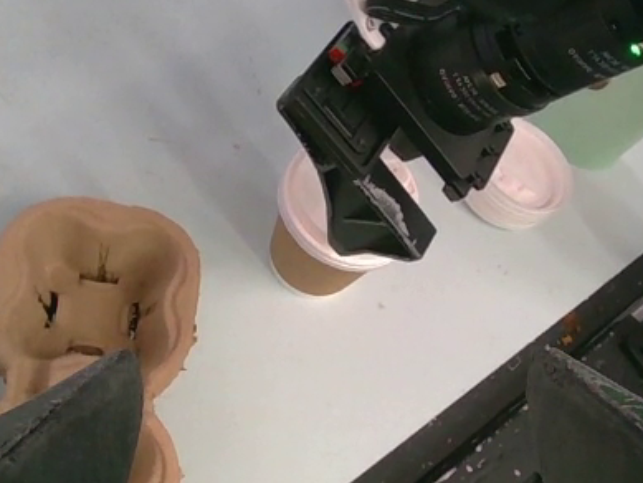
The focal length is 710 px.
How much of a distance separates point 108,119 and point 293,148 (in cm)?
13.9

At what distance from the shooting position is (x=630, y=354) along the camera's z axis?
1.869 feet

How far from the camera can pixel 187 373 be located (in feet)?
1.505

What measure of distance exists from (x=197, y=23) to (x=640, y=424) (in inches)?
21.61

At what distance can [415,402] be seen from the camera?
0.499 metres

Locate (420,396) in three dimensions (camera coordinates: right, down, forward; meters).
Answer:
(0.071, 0.111, 0.503)

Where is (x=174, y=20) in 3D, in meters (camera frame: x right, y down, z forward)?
(-0.117, -0.176, 0.581)

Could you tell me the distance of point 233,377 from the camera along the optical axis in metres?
0.467

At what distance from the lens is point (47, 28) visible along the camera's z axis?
0.540m

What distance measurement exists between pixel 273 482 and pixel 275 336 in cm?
9.7

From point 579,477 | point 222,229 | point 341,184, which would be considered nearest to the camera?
point 579,477

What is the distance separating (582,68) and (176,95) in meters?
0.352

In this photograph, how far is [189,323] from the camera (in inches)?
15.19

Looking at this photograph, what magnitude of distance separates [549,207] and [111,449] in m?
0.498

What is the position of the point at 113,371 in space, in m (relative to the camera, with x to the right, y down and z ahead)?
(-0.039, 0.024, 0.132)

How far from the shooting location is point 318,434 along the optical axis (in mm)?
468

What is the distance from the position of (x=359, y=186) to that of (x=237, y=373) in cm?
19.5

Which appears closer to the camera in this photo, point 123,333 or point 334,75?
point 334,75

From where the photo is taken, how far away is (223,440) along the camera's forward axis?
0.447 meters

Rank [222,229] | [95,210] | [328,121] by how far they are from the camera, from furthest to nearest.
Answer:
1. [222,229]
2. [95,210]
3. [328,121]

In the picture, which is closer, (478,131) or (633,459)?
(633,459)

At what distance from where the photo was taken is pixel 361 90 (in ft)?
1.061

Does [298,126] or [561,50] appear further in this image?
[298,126]
